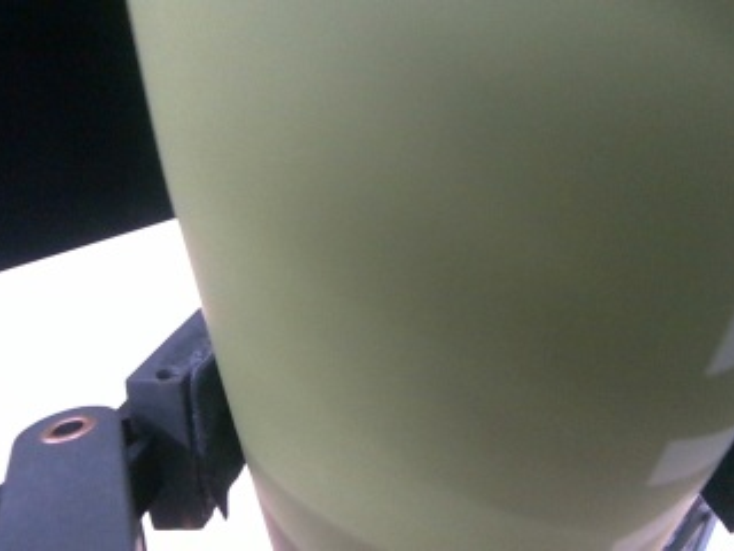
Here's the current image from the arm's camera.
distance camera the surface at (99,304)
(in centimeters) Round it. The surface at (99,304) sits 42cm from the camera.
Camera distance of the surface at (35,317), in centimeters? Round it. In this image, the depth of the surface at (35,317) is roughly 40cm.
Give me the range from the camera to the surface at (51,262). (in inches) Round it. The estimated depth of the surface at (51,262) from the camera is 19in.
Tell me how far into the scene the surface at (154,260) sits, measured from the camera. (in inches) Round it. The camera sees the surface at (154,260) at a depth of 19in.
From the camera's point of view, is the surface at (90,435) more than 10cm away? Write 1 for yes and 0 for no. 0
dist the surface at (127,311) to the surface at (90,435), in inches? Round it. From the surface at (127,311) to the surface at (90,435) it is 15in.
